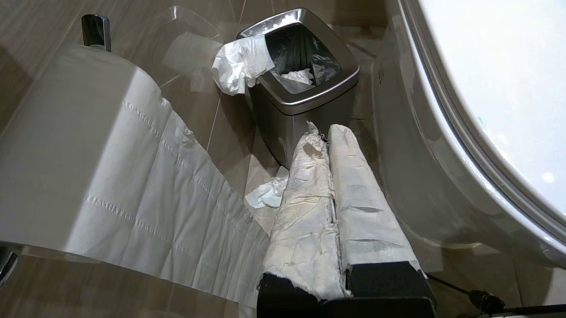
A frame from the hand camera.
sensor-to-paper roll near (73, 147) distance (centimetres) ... 15.0
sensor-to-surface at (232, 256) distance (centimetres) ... 35.8
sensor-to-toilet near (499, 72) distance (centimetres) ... 35.6
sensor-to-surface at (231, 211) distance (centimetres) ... 34.3
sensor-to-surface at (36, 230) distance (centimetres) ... 13.5
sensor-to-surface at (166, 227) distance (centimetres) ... 21.4
